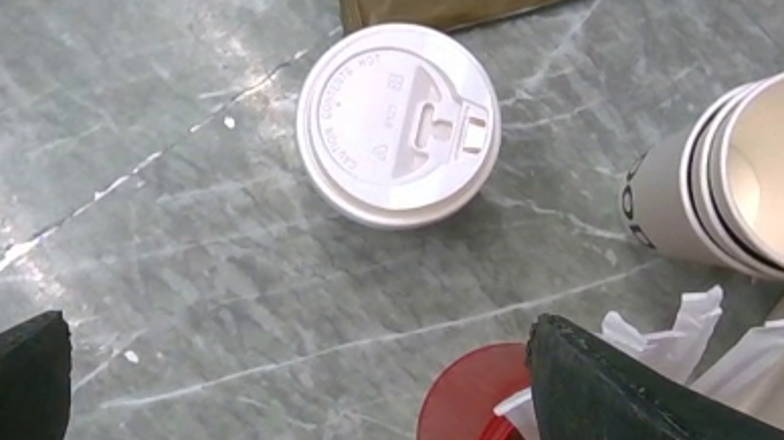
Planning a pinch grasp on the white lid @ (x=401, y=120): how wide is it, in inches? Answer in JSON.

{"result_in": 3.4}

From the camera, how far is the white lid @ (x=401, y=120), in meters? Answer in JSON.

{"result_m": 0.338}

